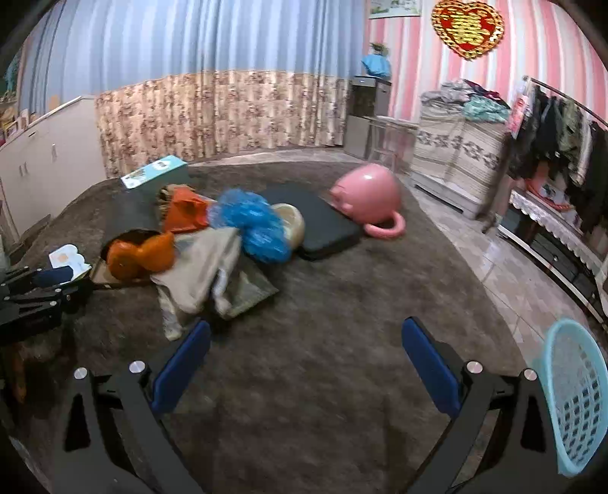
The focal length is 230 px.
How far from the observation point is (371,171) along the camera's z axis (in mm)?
275

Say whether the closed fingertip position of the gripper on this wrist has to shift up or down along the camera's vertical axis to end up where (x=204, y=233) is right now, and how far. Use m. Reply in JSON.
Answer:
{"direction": "up", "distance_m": 0.052}

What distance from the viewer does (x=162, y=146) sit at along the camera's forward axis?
179.8cm

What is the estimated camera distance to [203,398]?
12.1 centimetres

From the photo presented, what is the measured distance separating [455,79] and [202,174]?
2.293 m

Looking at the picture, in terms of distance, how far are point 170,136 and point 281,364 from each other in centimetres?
237.7

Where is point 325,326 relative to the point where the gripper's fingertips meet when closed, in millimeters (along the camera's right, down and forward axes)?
(15, 25, 49)

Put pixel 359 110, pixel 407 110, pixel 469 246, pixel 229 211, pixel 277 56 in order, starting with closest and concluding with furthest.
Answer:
1. pixel 229 211
2. pixel 469 246
3. pixel 277 56
4. pixel 407 110
5. pixel 359 110

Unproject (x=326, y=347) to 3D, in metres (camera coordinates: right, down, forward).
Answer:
(0.016, 0.073, 0.163)

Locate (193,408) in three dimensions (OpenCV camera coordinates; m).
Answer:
(-0.072, 0.103, 0.113)

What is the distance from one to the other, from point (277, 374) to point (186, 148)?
7.893ft

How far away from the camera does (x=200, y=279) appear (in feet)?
0.550

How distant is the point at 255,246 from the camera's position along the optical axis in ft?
0.636

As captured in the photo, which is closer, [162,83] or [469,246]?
[469,246]

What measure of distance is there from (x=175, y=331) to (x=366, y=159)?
2725 mm

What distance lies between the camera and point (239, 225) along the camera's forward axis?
0.203 metres

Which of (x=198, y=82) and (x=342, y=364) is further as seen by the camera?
(x=198, y=82)

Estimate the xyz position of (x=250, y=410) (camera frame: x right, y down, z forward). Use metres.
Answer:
(-0.034, 0.102, 0.119)

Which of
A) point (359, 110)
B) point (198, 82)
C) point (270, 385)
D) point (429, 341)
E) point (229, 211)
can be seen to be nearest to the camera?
point (429, 341)

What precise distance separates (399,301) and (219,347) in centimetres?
16.1

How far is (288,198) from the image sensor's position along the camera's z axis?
0.320m

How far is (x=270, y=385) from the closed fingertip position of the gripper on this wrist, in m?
0.059

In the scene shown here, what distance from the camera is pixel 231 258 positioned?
0.181 meters

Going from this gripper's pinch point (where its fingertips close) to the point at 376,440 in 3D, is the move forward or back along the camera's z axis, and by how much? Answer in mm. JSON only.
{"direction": "back", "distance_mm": 24}

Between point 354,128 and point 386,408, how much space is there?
113.64 inches

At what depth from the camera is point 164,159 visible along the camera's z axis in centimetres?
34.6

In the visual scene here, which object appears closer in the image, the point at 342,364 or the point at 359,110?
the point at 342,364
